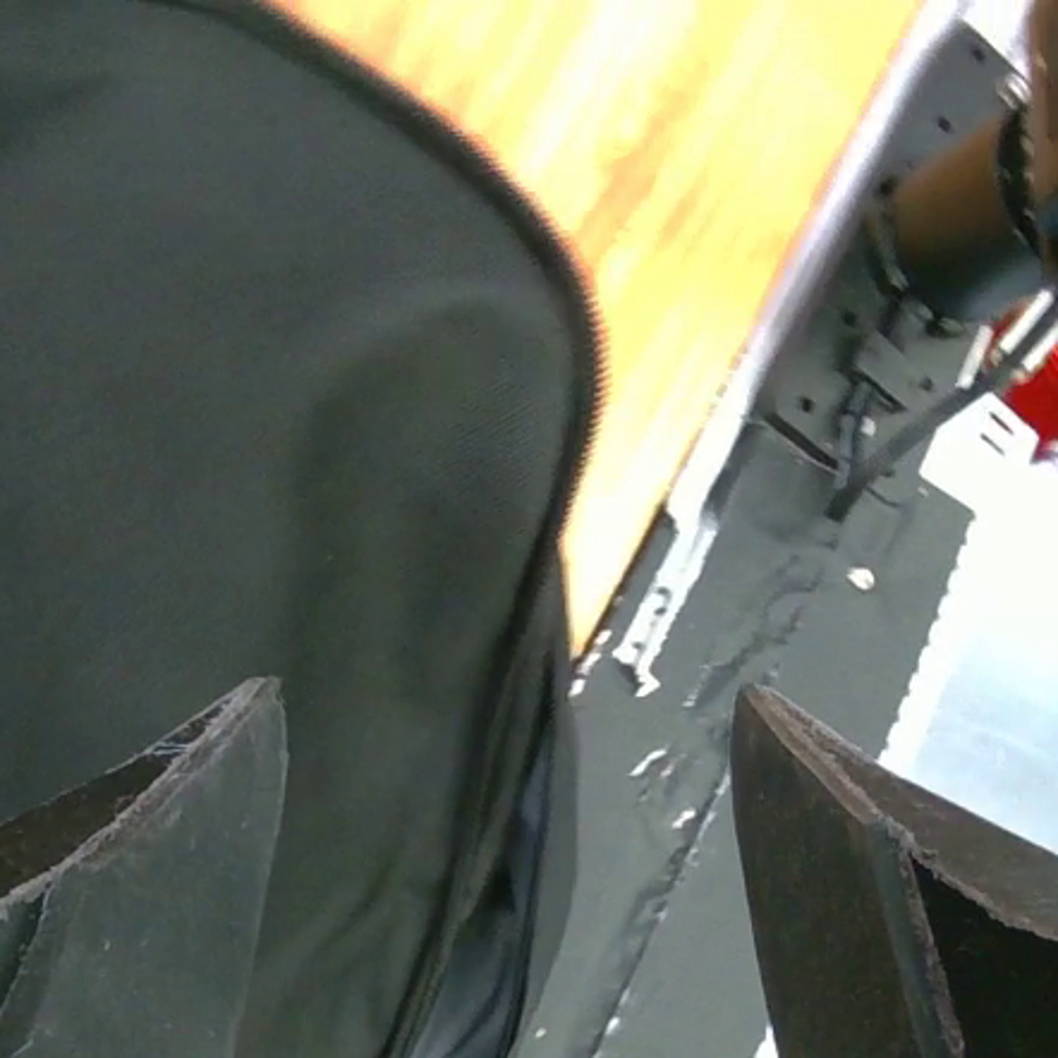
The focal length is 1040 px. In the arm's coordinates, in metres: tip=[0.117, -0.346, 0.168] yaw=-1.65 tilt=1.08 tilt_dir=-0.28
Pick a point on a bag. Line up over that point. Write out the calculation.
Bag: pixel (44, 353)
Going straight down, the gripper lands at: (367, 718)
Offset right in the picture ≈ -0.071 m
Offset up in the picture ≈ 0.074 m
Picture right, in the arm's axes = (cos(yaw), sin(yaw)) = (cos(-1.65), sin(-1.65)) = (-0.079, -0.997)
Picture up, in the arm's axes = (-sin(yaw), cos(yaw)) = (0.997, -0.079)
Move = offset right · picture right + offset up · picture up = -0.071 · (-0.079, -0.997) + 0.074 · (0.997, -0.079) = (0.079, 0.065) m
Target = tip + move = (0.117, -0.346) + (0.079, 0.065) = (0.196, -0.281) m
Length of the move = √(0.079² + 0.065²) = 0.102 m
Lined up before the move (within 0.02 m)? 0.102 ≥ 0.02, so no
